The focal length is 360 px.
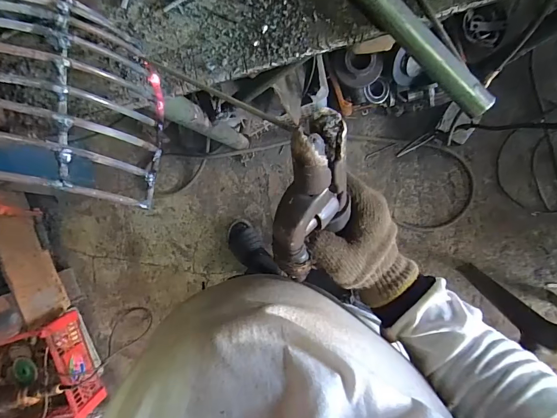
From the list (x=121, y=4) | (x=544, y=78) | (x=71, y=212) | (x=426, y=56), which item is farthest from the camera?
(x=71, y=212)

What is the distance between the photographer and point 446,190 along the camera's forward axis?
3.809 ft

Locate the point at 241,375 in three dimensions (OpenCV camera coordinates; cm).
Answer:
(-2.5, 11.4, 24.7)

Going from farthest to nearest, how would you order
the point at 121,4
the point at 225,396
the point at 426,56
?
the point at 121,4
the point at 426,56
the point at 225,396

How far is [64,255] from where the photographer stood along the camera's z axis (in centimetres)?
134.1

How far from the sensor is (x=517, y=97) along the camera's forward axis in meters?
1.04

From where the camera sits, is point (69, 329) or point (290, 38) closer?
point (290, 38)

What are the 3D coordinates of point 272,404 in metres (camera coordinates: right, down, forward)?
(-0.004, 0.125, 0.230)

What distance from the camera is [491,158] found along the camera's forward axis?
1.12 m

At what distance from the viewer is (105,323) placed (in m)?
1.36

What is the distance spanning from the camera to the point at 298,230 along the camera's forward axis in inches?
10.33

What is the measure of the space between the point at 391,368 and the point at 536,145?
1.11 m

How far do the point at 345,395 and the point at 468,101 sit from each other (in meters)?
0.25

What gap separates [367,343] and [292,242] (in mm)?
120

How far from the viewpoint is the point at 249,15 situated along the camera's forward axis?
0.33 meters

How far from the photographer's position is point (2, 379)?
3.935 feet

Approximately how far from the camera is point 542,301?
1.16 meters

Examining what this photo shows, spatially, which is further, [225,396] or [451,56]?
[451,56]

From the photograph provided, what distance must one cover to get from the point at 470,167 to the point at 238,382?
3.676 ft

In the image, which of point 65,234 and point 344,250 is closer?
point 344,250

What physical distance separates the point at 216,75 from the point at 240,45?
3.4 cm

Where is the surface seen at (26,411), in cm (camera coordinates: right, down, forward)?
(-83.1, 66.8, 118.6)

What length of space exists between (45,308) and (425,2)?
130.8 centimetres
